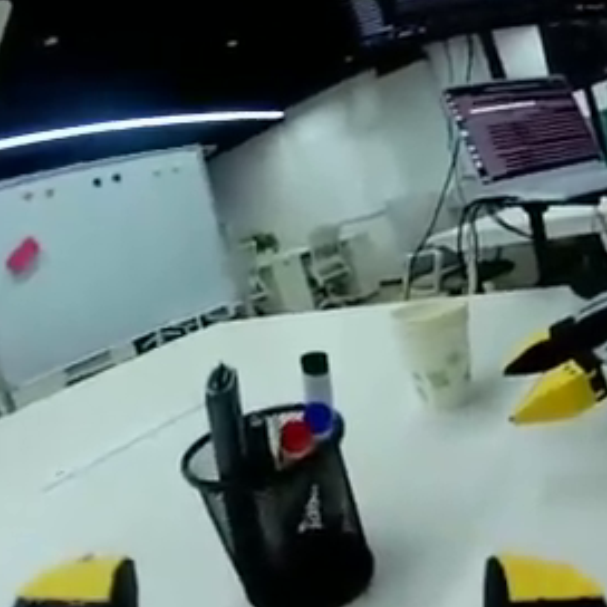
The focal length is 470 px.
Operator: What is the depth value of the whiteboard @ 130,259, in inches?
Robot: ~55.6 in
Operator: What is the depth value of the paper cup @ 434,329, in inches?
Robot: ~15.5 in
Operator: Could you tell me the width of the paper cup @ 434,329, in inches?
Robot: ~2.4 in
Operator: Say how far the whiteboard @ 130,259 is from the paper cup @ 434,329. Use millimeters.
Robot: ~1245 mm
